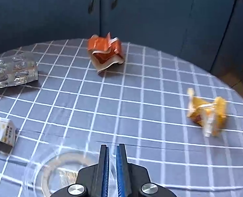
Quick one: the crumpled orange wrapper at column 106, row 52 nearer the lens than the point at column 124, row 190?
No.
Can you estimate how far the yellow wrapper at column 207, row 114 is from the crumpled orange wrapper at column 106, row 52? Answer in a sentence.
The crumpled orange wrapper at column 106, row 52 and the yellow wrapper at column 207, row 114 are 6.1 inches apart.
How far is the yellow wrapper at column 207, row 114 from me, looking through this camera? Answer in a sentence.
The camera is separated from the yellow wrapper at column 207, row 114 by 7.7 inches.
Ranking the point at column 12, row 3 and the point at column 239, row 10 by distance from the camera, which comes out farther? Answer in a sentence.
Out of the point at column 12, row 3 and the point at column 239, row 10, the one further from the camera is the point at column 239, row 10.
Looking at this photo, what's the depth of the point at column 234, row 96? Answer in a sentence.
The distance from the camera to the point at column 234, row 96 is 10.8 inches.
How far is the point at column 122, row 139 from where the picture was taken? Answer in a sentence.
The estimated depth of the point at column 122, row 139 from the camera is 8.4 inches.
What's the distance to the point at column 80, row 94 from the camera position? Answer in a sentence.
Seen from the camera, the point at column 80, row 94 lies at a depth of 10.0 inches.
What is the depth value of the point at column 42, row 193? Answer in a sentence.
From where the picture was taken, the point at column 42, row 193 is about 6.4 inches away.
